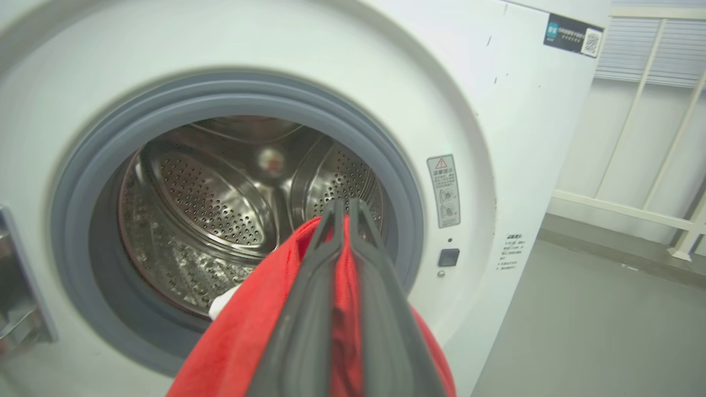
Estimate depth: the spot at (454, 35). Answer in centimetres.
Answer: Roughly 20.0 centimetres.
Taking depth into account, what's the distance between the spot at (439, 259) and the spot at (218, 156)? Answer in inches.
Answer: Roughly 19.2 inches.
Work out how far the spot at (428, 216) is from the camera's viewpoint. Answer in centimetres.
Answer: Roughly 28.0 centimetres.
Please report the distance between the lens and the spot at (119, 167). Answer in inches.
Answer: Roughly 8.3 inches.
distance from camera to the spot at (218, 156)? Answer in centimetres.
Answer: Roughly 57.4 centimetres.
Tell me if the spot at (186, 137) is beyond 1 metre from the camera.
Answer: No.
